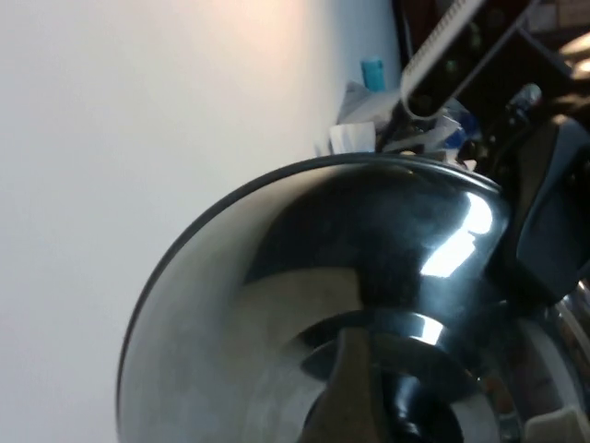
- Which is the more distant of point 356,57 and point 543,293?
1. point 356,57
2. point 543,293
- 1
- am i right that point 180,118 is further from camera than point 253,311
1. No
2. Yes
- 2
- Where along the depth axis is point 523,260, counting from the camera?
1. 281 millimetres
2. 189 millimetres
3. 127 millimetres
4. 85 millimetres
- 2
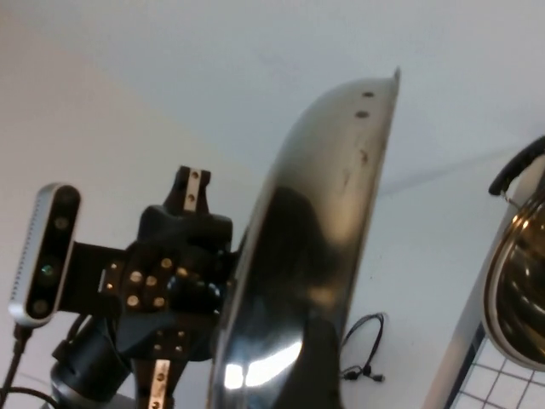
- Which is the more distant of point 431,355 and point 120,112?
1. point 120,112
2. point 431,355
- 1
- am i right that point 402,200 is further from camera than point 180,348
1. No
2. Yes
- 2
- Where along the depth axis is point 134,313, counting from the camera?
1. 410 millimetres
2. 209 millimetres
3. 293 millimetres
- 3
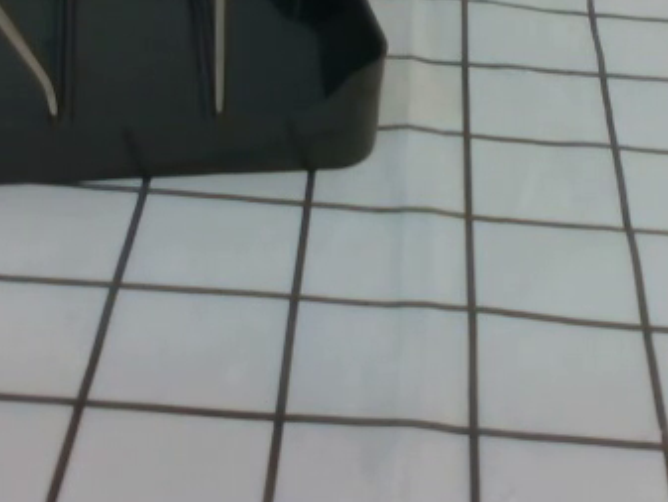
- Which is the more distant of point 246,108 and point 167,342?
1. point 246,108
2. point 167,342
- 1
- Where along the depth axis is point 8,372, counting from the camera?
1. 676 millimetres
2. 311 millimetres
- 2
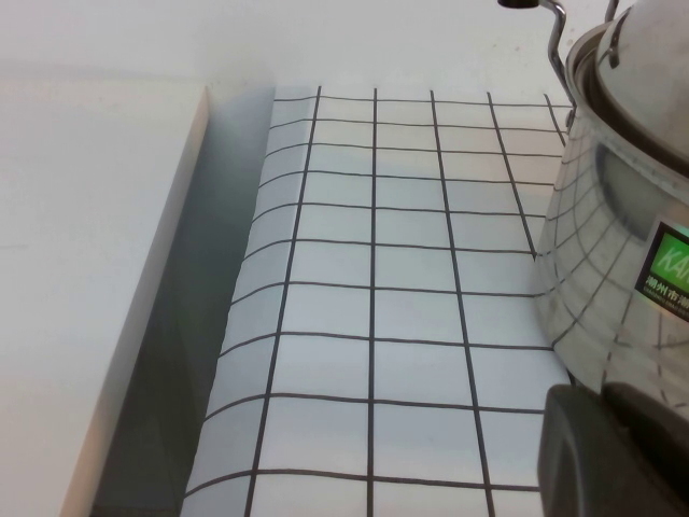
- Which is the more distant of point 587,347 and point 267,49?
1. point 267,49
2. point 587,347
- 1
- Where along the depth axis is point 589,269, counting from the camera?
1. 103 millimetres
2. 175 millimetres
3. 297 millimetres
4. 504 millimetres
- 3
